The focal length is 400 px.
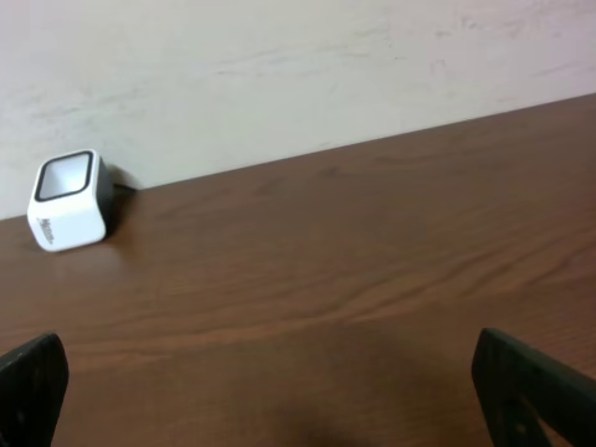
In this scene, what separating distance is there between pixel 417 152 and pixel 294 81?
0.188 metres

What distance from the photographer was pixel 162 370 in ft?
1.005

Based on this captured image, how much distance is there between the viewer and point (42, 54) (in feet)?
1.578

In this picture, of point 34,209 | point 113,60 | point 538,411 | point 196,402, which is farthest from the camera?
point 113,60

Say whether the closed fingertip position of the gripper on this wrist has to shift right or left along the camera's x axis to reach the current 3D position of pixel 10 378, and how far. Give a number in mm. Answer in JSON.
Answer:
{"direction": "left", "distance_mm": 48}

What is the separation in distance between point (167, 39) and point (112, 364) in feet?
1.271

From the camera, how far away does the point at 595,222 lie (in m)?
0.375

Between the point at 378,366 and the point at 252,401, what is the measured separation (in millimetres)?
90

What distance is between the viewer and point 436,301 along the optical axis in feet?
1.070

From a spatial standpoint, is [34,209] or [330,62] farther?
[330,62]

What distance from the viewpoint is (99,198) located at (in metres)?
0.473

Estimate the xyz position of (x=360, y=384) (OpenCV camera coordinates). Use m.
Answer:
(0.041, 0.108, 0.274)

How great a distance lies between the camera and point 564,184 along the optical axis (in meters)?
0.432

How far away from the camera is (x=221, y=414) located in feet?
0.883

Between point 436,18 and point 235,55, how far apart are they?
0.261 metres

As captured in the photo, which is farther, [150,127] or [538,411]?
[150,127]

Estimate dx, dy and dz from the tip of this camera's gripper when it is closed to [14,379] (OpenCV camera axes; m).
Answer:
(-0.047, -0.004, -0.021)

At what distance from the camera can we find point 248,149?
0.575m

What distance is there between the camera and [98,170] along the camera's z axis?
0.488 metres

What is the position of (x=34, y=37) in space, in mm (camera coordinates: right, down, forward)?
(-329, -232, 471)

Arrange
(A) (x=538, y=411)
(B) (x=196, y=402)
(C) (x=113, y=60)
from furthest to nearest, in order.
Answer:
(C) (x=113, y=60)
(B) (x=196, y=402)
(A) (x=538, y=411)

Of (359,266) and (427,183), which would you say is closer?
(359,266)

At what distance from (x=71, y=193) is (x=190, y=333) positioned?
253 millimetres

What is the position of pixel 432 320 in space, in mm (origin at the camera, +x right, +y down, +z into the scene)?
(100, 73, 310)

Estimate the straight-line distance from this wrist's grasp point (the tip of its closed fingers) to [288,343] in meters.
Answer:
0.225

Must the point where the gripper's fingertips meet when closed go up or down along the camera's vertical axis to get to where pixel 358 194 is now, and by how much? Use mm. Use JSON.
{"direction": "up", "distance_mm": 69}

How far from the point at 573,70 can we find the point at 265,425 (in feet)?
2.040
